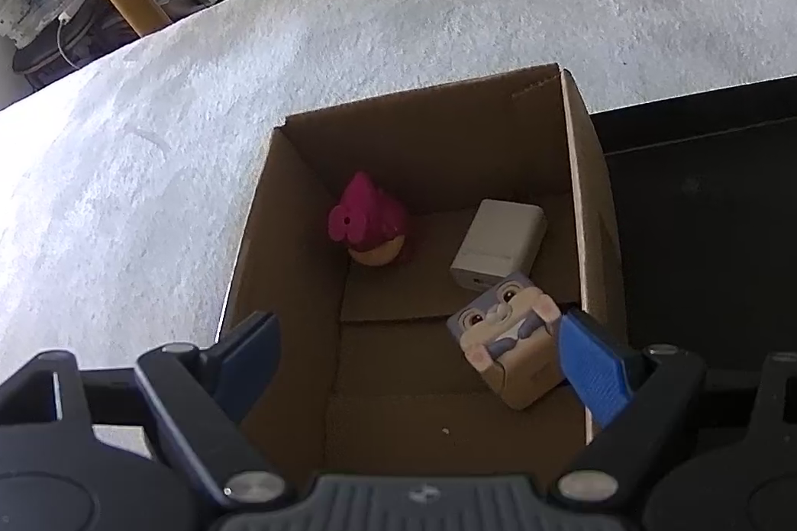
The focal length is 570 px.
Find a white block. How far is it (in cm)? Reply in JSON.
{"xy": [499, 245], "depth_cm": 27.6}
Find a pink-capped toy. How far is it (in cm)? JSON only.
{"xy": [369, 222], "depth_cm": 27.1}
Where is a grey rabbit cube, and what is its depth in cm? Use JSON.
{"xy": [511, 340], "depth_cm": 22.4}
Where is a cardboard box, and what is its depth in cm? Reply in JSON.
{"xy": [430, 127], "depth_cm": 27.4}
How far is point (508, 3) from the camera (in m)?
0.470
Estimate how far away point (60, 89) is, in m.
0.811
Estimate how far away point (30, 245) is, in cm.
54.6
